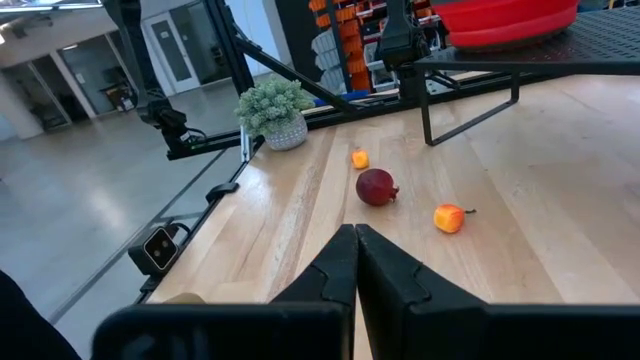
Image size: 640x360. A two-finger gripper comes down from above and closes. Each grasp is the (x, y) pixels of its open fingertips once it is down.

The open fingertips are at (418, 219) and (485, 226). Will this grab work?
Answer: Yes

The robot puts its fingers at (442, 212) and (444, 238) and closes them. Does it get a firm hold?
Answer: Yes

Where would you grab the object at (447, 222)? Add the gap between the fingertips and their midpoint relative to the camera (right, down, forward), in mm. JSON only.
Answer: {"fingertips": [[425, 225], [475, 222]], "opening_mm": 51, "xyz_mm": [138, 44, 346]}

